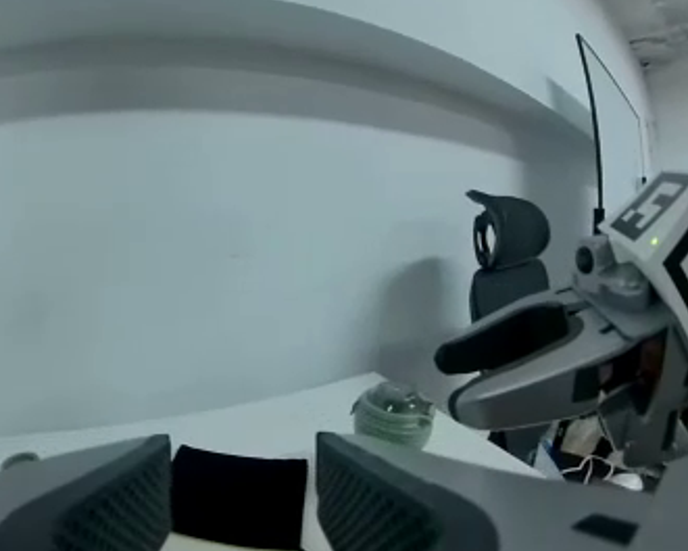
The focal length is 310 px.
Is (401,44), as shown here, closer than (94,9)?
No

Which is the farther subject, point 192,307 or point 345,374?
point 345,374

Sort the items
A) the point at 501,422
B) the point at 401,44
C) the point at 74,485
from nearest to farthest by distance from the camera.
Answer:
the point at 74,485 < the point at 501,422 < the point at 401,44

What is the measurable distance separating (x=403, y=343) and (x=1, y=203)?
0.975 meters

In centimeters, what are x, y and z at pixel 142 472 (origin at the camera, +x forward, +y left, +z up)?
(6.5, 5.1, -5.5)

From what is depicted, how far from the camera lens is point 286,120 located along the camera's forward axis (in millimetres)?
617

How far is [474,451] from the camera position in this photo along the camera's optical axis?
0.457 metres

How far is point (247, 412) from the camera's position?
53.9 cm

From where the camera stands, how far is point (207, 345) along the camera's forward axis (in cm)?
56.7

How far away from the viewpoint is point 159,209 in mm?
492

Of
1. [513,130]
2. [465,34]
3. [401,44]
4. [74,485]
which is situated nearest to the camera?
[74,485]

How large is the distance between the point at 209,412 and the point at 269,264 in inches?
12.57

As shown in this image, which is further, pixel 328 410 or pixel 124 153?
pixel 328 410

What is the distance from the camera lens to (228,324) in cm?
58.9

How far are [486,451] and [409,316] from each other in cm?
45.6

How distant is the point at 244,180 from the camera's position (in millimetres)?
581

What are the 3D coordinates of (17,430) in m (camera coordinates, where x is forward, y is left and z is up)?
(0.347, 0.593, -0.309)

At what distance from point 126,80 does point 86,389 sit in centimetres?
59.2

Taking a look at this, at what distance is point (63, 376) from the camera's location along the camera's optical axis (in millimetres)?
404

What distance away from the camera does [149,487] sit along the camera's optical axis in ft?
0.220

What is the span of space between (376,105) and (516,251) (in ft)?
1.518

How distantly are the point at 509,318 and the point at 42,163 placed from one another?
2.190 feet

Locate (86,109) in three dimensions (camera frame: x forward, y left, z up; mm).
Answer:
(390, 428, 305)
